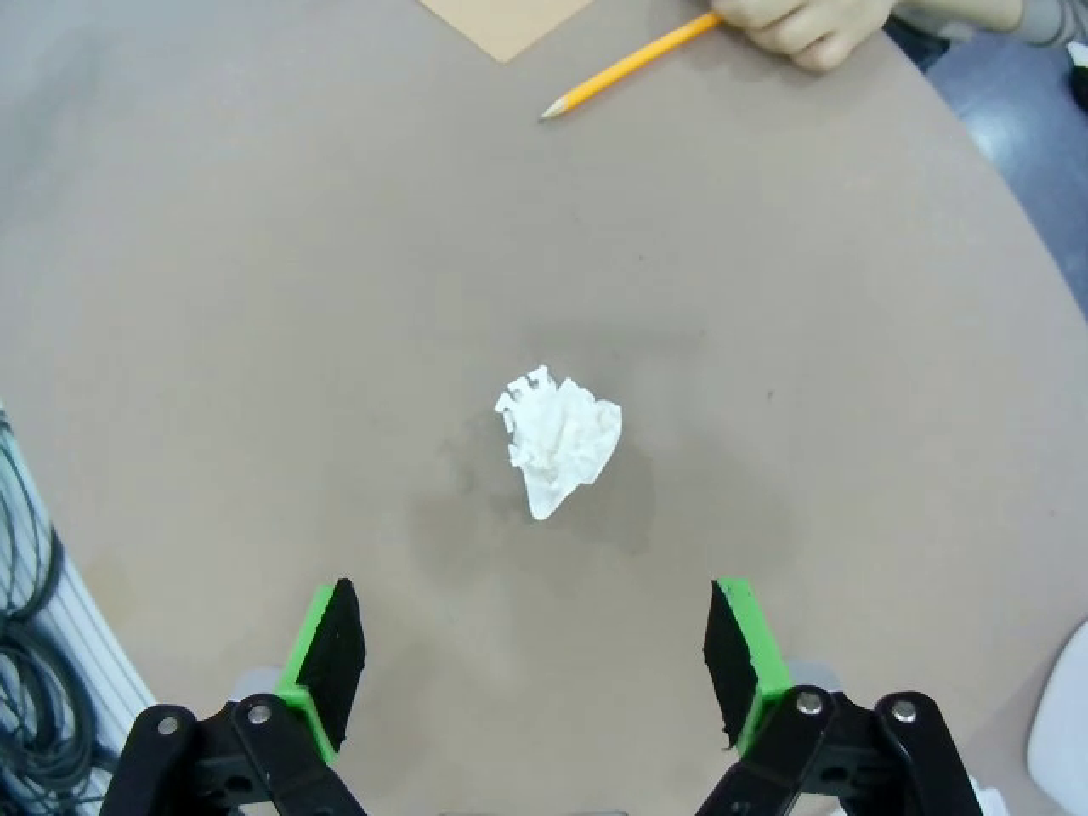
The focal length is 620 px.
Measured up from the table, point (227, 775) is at 20.7 centimeters.
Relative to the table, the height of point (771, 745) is 20.5 centimeters.
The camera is 28.5 centimeters above the table.
